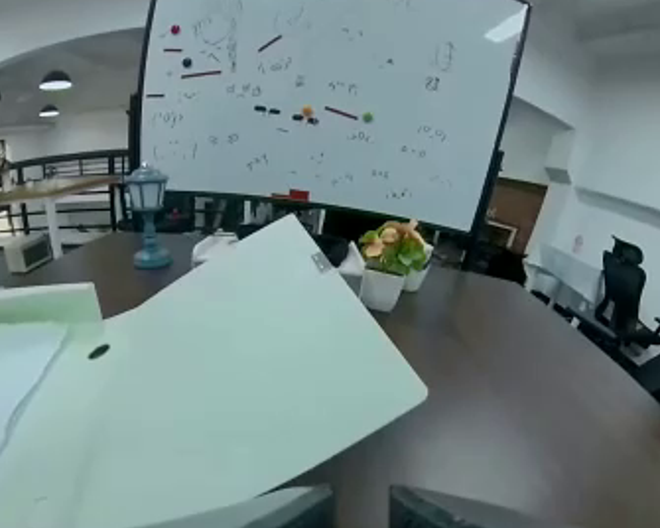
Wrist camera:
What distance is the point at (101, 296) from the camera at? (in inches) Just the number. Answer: 16.6
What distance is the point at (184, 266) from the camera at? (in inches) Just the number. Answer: 22.2
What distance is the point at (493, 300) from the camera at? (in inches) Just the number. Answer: 24.9
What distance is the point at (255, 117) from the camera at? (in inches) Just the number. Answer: 36.3
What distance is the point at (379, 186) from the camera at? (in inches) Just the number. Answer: 39.3
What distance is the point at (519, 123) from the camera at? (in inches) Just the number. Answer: 131.1
